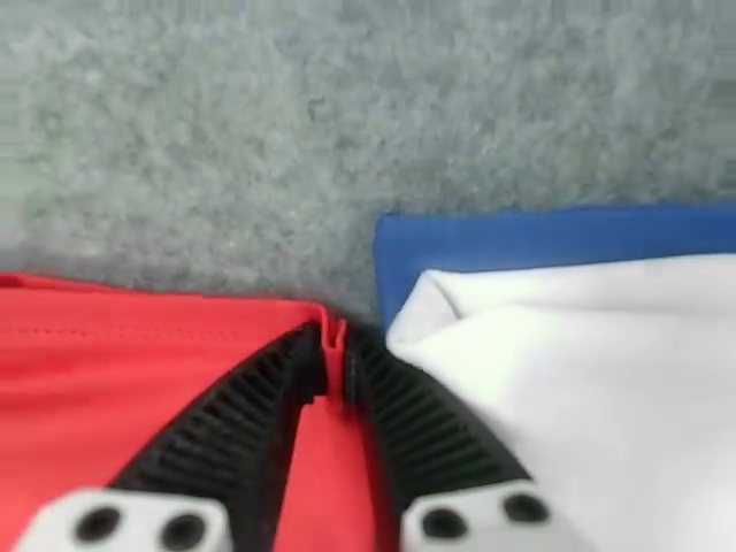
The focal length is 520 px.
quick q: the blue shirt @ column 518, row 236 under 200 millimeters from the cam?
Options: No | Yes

Yes

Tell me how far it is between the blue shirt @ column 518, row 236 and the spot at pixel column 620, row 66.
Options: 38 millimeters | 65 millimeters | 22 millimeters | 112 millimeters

38 millimeters

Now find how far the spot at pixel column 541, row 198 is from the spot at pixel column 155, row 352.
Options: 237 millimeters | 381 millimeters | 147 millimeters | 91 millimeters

91 millimeters

